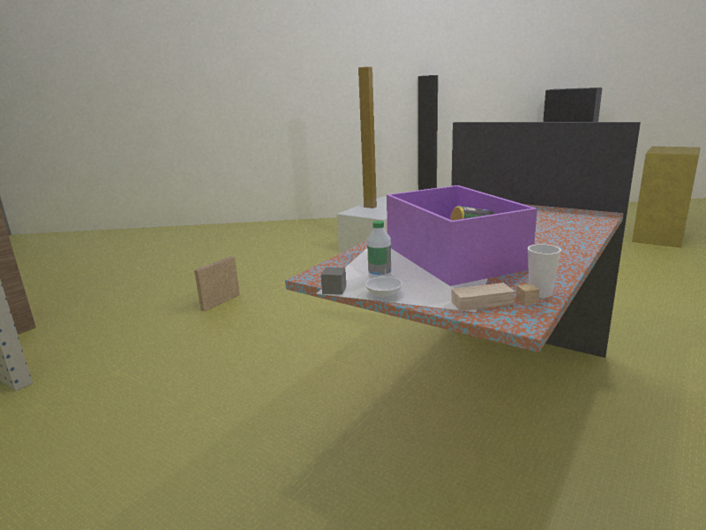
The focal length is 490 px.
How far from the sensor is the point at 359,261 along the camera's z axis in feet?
4.80

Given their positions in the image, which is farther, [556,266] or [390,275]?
[390,275]

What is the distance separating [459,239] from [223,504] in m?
1.00

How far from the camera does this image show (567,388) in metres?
1.86

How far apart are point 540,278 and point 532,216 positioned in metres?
0.21

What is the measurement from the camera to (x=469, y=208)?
1.40 m

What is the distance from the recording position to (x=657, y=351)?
2076mm

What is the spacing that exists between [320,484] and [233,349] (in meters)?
0.95

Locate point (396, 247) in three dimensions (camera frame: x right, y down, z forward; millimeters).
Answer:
(136, -54, 1529)

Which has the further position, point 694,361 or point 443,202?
point 694,361

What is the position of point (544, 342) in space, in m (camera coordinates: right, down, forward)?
(0.394, 0.159, 1.011)

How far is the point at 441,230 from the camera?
49.28 inches

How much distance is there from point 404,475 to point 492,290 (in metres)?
0.69

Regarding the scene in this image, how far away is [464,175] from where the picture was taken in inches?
84.70

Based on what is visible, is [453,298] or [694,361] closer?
[453,298]

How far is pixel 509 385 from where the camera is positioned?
1.89 meters

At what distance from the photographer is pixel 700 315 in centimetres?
235.6
